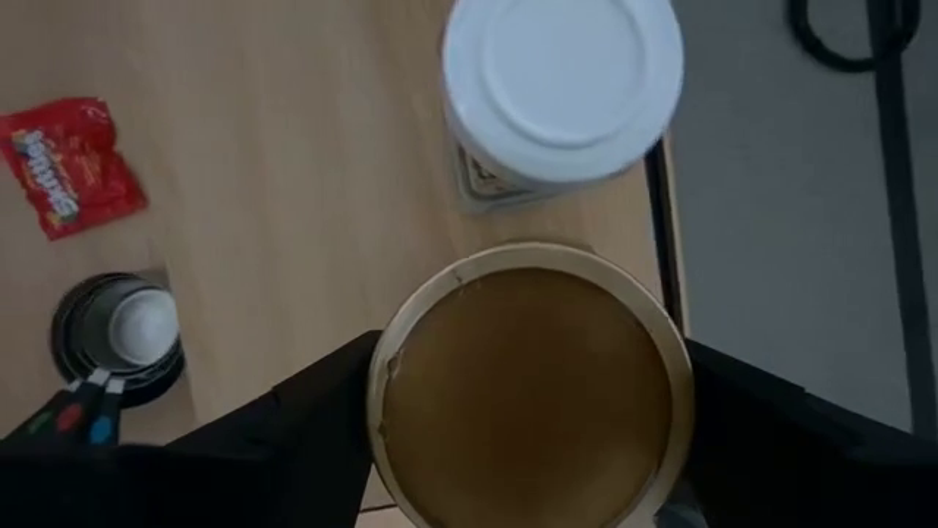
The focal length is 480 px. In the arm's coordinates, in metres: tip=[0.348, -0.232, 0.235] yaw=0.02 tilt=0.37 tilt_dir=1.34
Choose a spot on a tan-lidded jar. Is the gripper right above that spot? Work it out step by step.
Tan-lidded jar: pixel (529, 389)
Spot straight below the gripper: (520, 347)
Error right in the image ≈ -0.003 m
Error up in the image ≈ -0.003 m
Image right, in the arm's axes = (cos(yaw), sin(yaw)) = (cos(0.02), sin(0.02)) = (1.000, 0.020)
Image up, in the arm's axes = (-sin(yaw), cos(yaw)) = (-0.020, 1.000)
Move = error right × image right + error up × image up = -0.003 × (1.000, 0.020) + (-0.003) × (-0.020, 1.000) = (-0.003, -0.003) m
New position = tip + move = (0.348, -0.232) + (-0.003, -0.003) = (0.345, -0.235) m
Length of the move = √((-0.003)² + (-0.003)²) = 0.004 m
Lined up (within 0.02 m)? 0.004 < 0.02, so yes
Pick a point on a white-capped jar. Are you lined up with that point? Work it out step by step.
White-capped jar: pixel (562, 81)
Spot straight below the gripper: (520, 347)
Error right in the image ≈ 0.003 m
Error up in the image ≈ 0.052 m
Image right, in the arm's axes = (cos(yaw), sin(yaw)) = (cos(0.02), sin(0.02)) = (1.000, 0.020)
Image up, in the arm's axes = (-sin(yaw), cos(yaw)) = (-0.020, 1.000)
Move = error right × image right + error up × image up = 0.003 × (1.000, 0.020) + 0.052 × (-0.020, 1.000) = (0.002, 0.052) m
New position = tip + move = (0.348, -0.232) + (0.002, 0.052) = (0.350, -0.180) m
Length of the move = √(0.002² + 0.052²) = 0.052 m
Lined up (within 0.02 m)? 0.052 ≥ 0.02, so no
